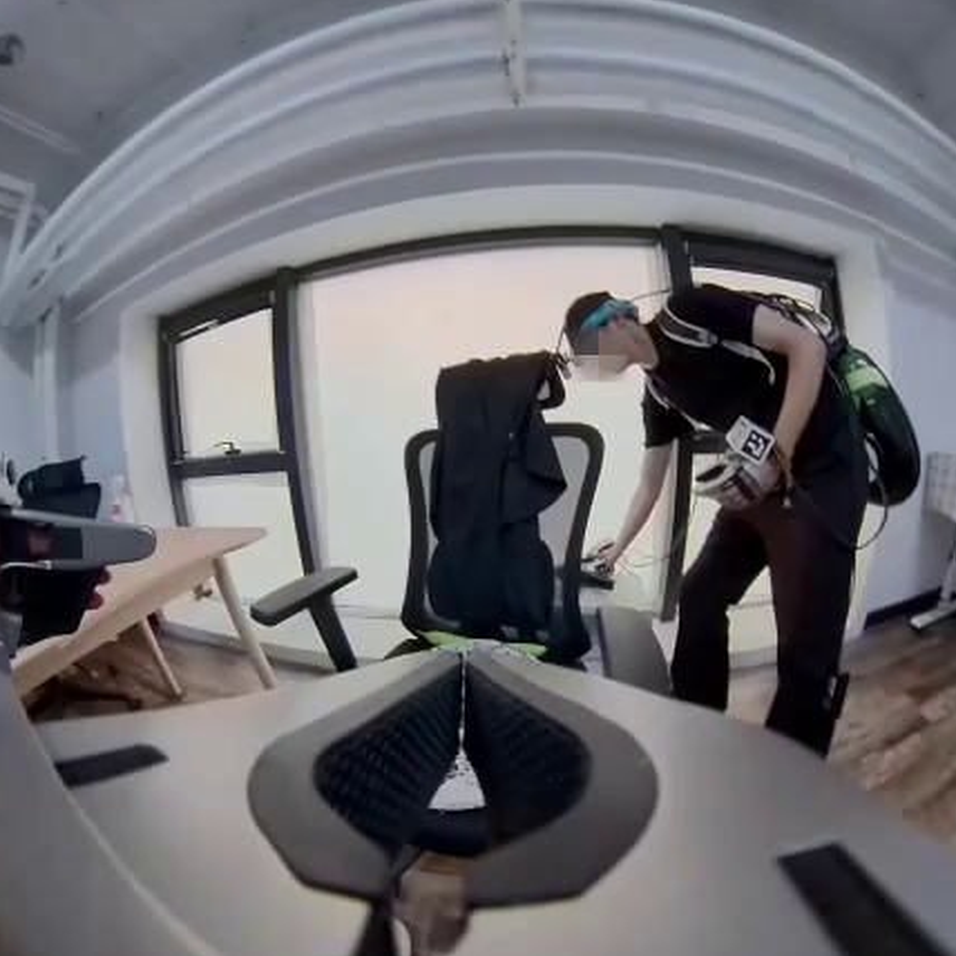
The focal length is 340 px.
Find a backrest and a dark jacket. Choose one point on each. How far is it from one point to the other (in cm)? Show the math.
Backrest: pixel (577, 441), depth ≈ 74.3 cm
Dark jacket: pixel (496, 472), depth ≈ 78.1 cm
Gap across the image ≈ 19.5 cm
Depth gap = 78.1 - 74.3 = 3.8 cm
Distance = √(gap across the image² + depth gap²) = √(19.5² + 3.8²) = 19.9 cm
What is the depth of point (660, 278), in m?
1.075
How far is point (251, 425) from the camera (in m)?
1.480
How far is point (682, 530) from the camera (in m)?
1.160
